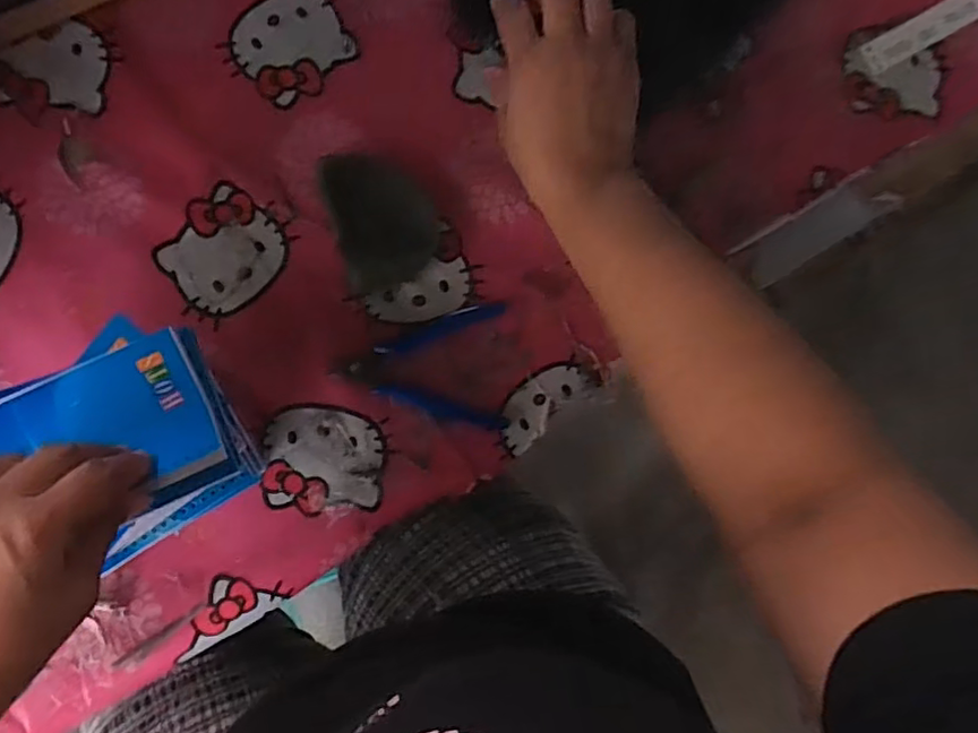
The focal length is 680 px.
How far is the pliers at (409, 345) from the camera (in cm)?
45.7
